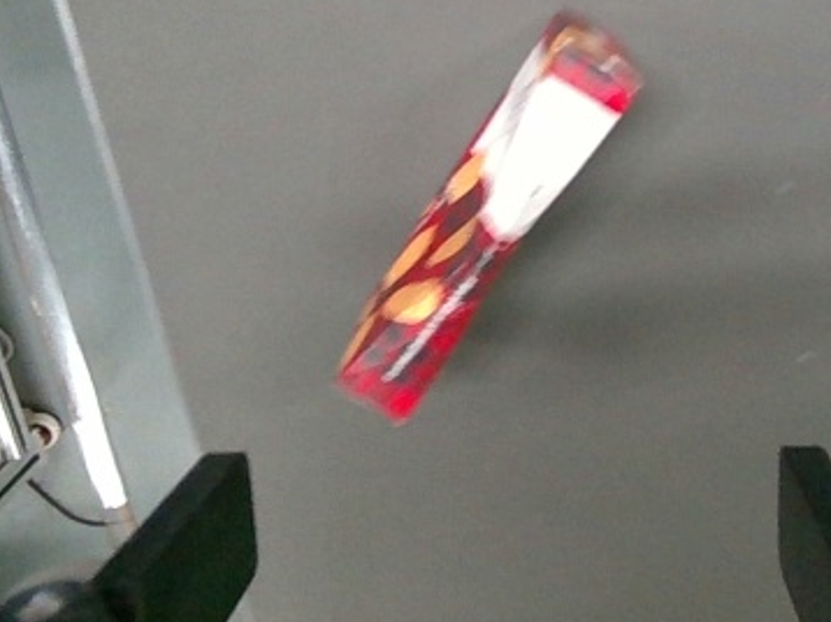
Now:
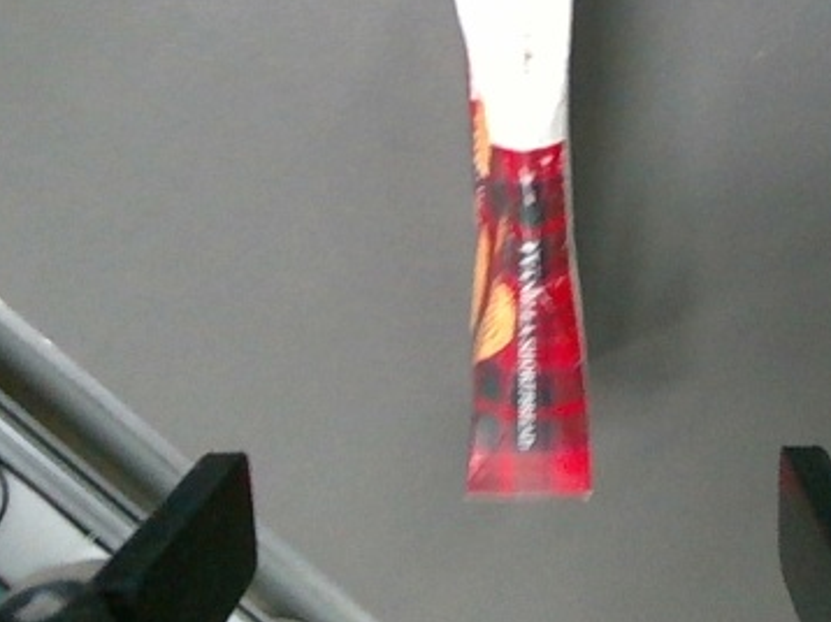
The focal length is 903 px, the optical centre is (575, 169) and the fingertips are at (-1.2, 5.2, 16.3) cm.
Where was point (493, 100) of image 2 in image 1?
[502, 198]
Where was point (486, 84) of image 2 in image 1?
[504, 187]
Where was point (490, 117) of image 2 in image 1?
[494, 204]
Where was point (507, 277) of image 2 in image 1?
[444, 285]
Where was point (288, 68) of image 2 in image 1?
[378, 49]
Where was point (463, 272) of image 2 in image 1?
[395, 236]
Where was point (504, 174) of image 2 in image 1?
[478, 237]
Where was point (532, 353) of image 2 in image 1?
[429, 334]
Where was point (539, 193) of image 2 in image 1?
[492, 259]
